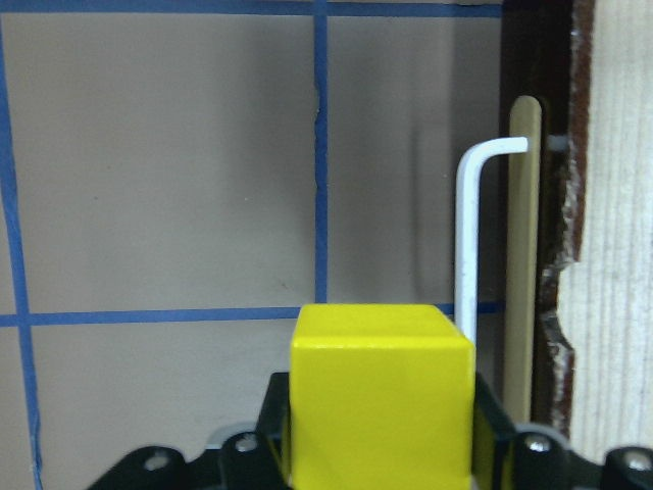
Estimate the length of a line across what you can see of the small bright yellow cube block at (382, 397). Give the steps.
Physical size ~ 5.1 cm
Edge pixels: (290, 397), (472, 397)
Size in the image = 472 - 290 = 182 px
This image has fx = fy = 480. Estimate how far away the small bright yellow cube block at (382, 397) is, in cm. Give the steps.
Depth = focal length * physical size / size in the image = 480 * 5.1 / 182 = 13.5 cm
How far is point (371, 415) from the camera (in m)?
0.134
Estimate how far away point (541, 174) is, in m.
0.241
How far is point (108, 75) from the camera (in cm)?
35.6
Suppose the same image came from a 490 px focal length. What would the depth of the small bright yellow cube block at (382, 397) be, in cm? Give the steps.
Depth = focal length * physical size / size in the image = 490 * 5.1 / 182 = 13.7 cm
